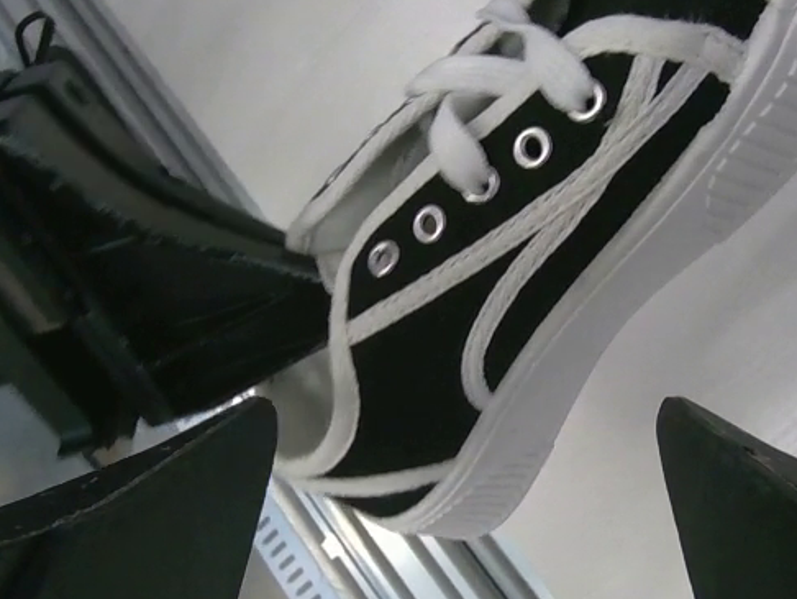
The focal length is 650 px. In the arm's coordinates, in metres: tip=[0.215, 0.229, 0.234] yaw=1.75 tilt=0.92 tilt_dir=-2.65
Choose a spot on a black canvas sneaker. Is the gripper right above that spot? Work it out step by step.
Black canvas sneaker: pixel (663, 68)
Where the gripper would land: (494, 396)
Error right in the picture ≈ 0.044 m
Error up in the picture ≈ 0.070 m
Picture right, in the arm's axes = (cos(yaw), sin(yaw)) = (cos(1.75), sin(1.75)) = (-0.178, 0.984)
Picture up, in the arm's axes = (-sin(yaw), cos(yaw)) = (-0.984, -0.178)
Move = error right × picture right + error up × picture up = 0.044 × (-0.178, 0.984) + 0.070 × (-0.984, -0.178) = (-0.077, 0.031) m
New position = tip + move = (0.215, 0.229) + (-0.077, 0.031) = (0.138, 0.260) m
Distance to move = √((-0.077)² + 0.031²) = 0.083 m
Lined up (within 0.02 m)? 0.083 ≥ 0.02, so no
